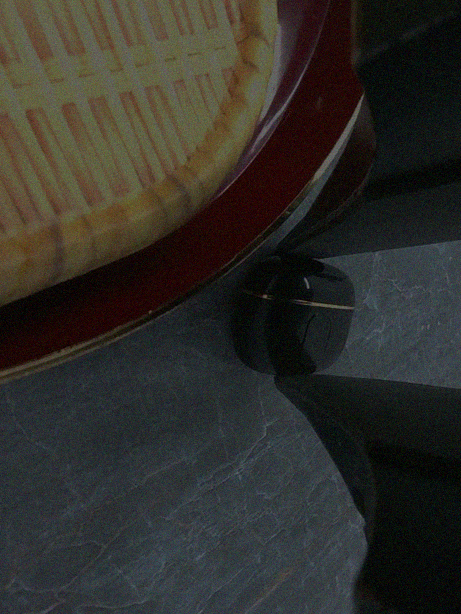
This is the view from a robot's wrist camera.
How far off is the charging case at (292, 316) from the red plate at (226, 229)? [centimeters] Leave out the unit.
4.0
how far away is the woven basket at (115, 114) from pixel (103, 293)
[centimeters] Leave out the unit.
4.2
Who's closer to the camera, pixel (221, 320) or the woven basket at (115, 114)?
woven basket at (115, 114)
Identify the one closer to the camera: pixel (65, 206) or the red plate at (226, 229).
pixel (65, 206)
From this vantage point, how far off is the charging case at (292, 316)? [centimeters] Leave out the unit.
13.1
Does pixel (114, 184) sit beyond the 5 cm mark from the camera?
yep
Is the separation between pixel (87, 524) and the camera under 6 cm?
nope
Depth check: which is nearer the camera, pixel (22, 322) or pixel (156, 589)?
pixel (22, 322)
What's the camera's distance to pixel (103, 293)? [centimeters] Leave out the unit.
9.6
